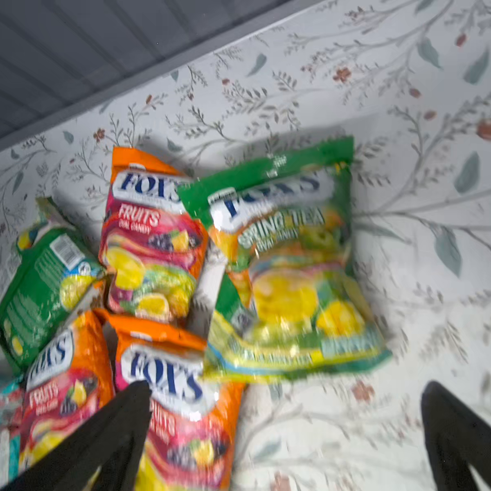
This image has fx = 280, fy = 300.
Prompt: With sorted(objs, key=lambda o: -o.x), would the bag at 50,270 appear after or before a detection at the image's centre column?
Response: after

Prompt: If an object at the centre and the bag at 50,270 were listed from left to right, would the bag at 50,270 be listed after or before the centre object?
Response: before

